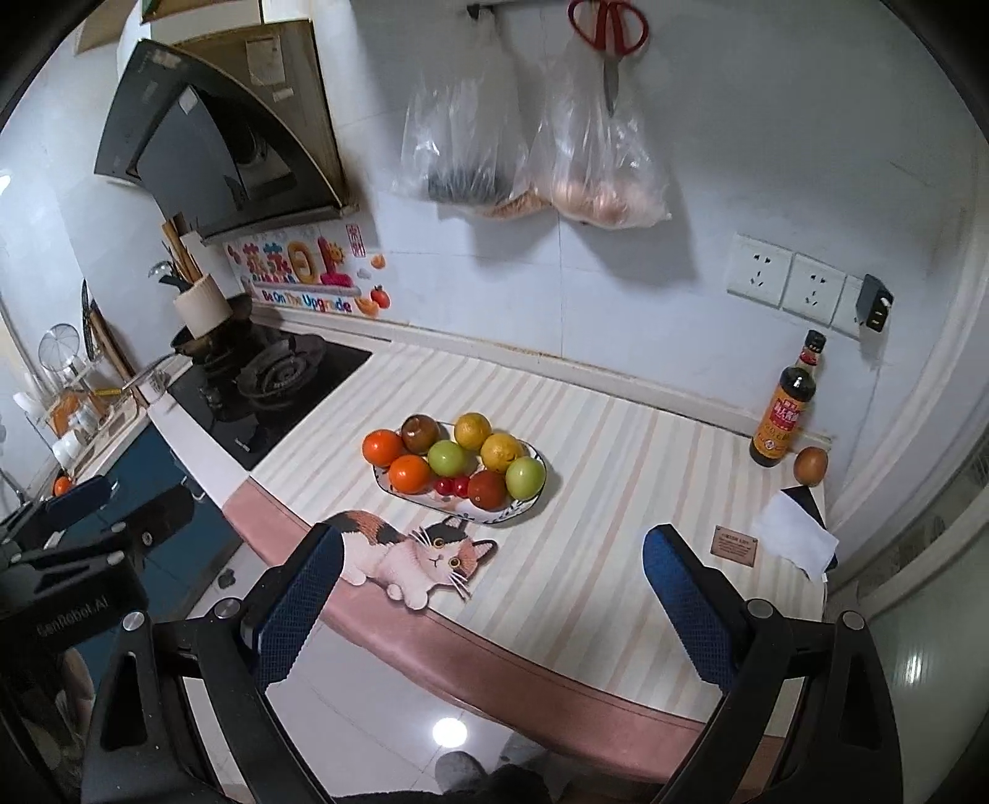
If the robot pushed the soy sauce bottle seen at (771,442) sideways toward the brownish round fruit seen at (486,490), would it push to the right or left, as seen by the camera? left
In the camera image, which one lacks the other on its right side: the soy sauce bottle seen at (771,442) or the brownish round fruit seen at (486,490)? the soy sauce bottle
